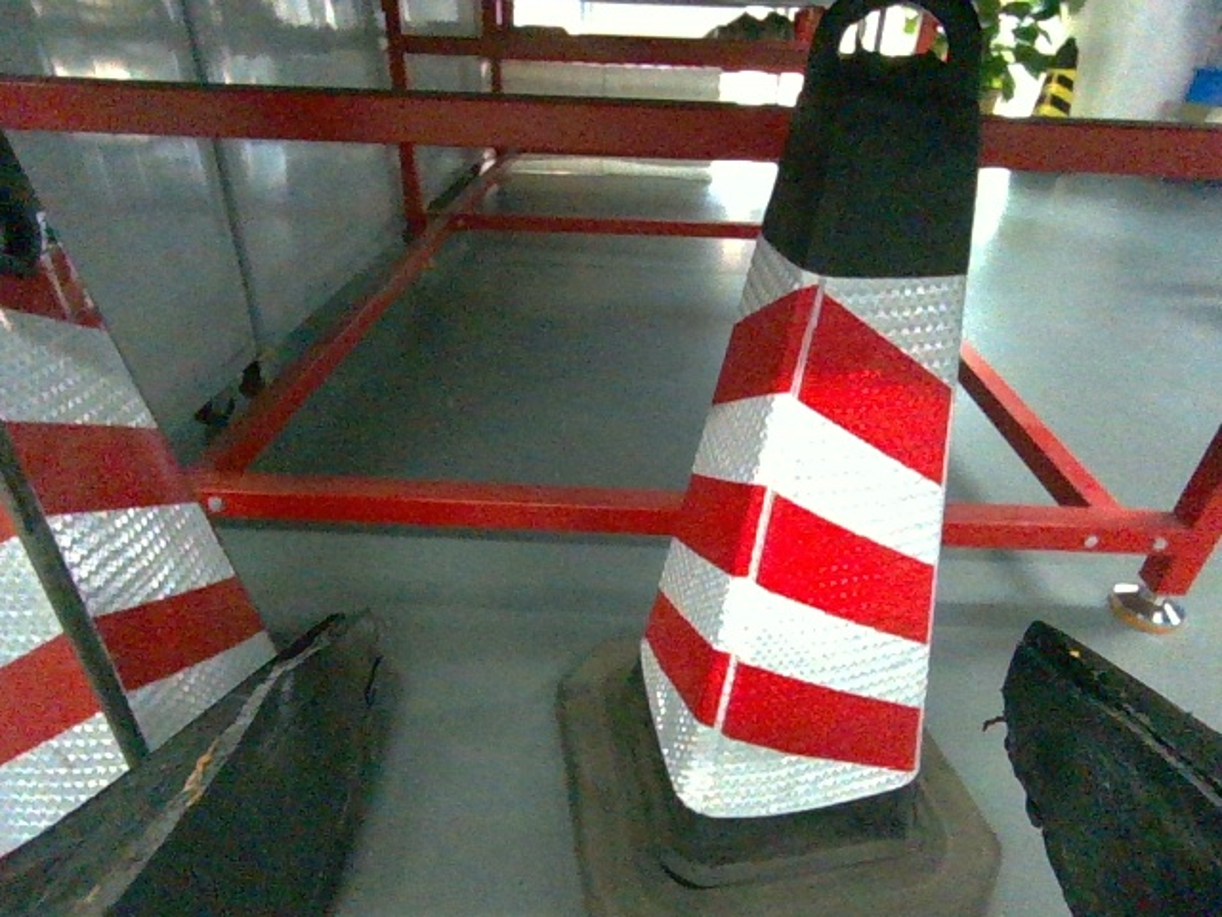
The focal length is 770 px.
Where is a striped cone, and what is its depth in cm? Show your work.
Pixel: (787, 635)
Endpoints: (714, 396), (950, 419)
Size in the image = √((950 − 714)² + (419 − 396)²) = 237 px
Real size ≈ 15.9 cm
Depth = focal length × real size / size in the image = 770 × 15.9 / 237 = 51.7 cm
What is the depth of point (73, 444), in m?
0.453
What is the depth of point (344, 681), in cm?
9.1
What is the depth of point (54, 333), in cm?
43.4
